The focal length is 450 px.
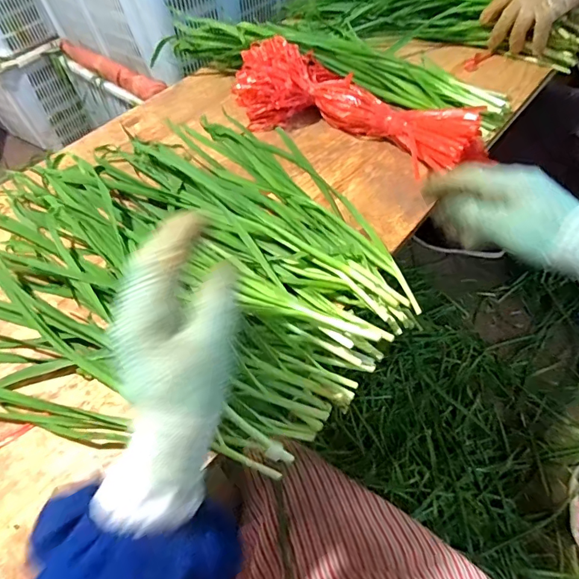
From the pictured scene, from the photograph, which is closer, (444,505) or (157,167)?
(157,167)

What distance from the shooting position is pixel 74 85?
4.483ft

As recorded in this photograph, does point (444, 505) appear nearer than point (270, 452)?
No

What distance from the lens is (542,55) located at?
62.6 cm

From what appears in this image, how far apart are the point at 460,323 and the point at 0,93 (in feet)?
5.001

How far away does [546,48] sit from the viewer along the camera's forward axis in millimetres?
618

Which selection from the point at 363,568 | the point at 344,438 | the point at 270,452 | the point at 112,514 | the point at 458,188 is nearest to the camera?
the point at 112,514

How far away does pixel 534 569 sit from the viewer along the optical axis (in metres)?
0.763

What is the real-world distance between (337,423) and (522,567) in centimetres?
38.7

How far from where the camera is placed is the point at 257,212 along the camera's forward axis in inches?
18.59

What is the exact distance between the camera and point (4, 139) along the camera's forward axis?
5.325 ft

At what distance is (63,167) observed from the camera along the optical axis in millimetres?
540

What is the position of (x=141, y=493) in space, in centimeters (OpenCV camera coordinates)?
(-7.6, 10.5, 23.7)

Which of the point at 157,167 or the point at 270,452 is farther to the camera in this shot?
the point at 157,167

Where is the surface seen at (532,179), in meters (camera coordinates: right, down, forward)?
(0.187, -0.085, 0.342)

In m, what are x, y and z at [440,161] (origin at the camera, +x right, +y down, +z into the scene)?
(0.167, -0.142, 0.496)

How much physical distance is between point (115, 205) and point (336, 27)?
19.18 inches

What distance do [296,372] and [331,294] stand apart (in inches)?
3.55

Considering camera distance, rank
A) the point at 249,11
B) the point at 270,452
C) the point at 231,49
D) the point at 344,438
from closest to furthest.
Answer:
the point at 270,452 < the point at 231,49 < the point at 344,438 < the point at 249,11

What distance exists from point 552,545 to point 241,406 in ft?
2.495

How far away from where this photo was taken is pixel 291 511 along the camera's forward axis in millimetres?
486

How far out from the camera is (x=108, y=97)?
1.231m

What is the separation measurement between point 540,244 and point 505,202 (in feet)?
0.141
